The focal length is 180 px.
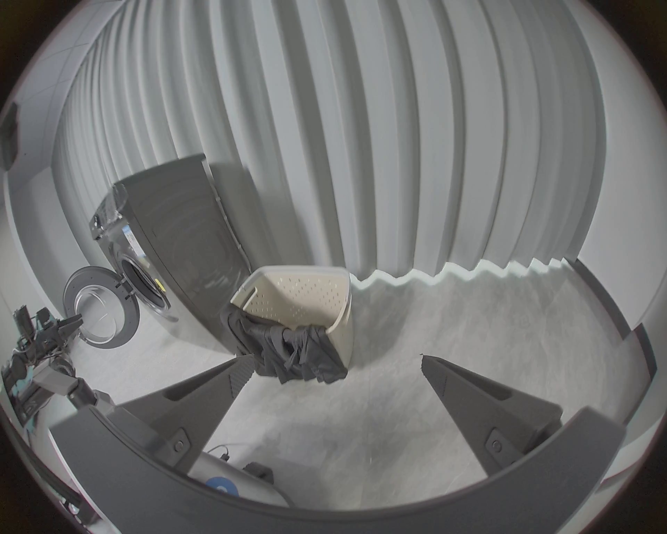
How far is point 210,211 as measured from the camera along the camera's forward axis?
0.648 meters

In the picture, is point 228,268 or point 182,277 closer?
point 182,277

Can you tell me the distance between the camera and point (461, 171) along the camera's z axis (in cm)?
64.0

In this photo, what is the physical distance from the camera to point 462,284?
2.868 ft

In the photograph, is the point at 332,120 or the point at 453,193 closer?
the point at 332,120

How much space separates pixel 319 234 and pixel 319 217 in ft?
0.297

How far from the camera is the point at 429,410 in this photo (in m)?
0.465

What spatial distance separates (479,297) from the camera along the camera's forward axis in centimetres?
77.9

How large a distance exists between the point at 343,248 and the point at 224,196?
670 millimetres

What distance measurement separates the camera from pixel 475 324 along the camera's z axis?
672mm

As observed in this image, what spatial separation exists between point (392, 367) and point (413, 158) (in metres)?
0.840

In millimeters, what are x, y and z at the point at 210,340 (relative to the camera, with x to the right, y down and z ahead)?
(-562, 334, 682)

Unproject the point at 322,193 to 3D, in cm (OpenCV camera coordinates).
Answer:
(-5.3, -33.0, 77.2)

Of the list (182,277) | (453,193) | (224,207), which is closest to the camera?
(182,277)

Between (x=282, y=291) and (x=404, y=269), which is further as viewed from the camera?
(x=404, y=269)

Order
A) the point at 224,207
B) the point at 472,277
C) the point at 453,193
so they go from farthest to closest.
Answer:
the point at 472,277
the point at 224,207
the point at 453,193

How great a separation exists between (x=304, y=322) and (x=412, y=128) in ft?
3.150

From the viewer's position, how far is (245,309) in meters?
0.602

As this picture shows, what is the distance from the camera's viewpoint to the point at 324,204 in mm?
807

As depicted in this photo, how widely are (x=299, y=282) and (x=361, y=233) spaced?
1.239 feet

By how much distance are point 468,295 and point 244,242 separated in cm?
123.5

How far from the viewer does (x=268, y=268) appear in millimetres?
680

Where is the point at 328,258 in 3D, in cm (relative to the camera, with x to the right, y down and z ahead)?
(-2.8, -4.3, 96.6)
